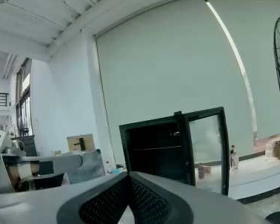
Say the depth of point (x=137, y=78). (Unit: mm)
1318
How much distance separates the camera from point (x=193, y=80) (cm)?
109.5
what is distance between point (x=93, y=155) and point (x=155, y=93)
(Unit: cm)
99.2
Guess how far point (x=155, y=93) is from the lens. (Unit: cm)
124.0
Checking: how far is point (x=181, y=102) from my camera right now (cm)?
114.3
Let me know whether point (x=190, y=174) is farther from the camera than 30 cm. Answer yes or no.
yes
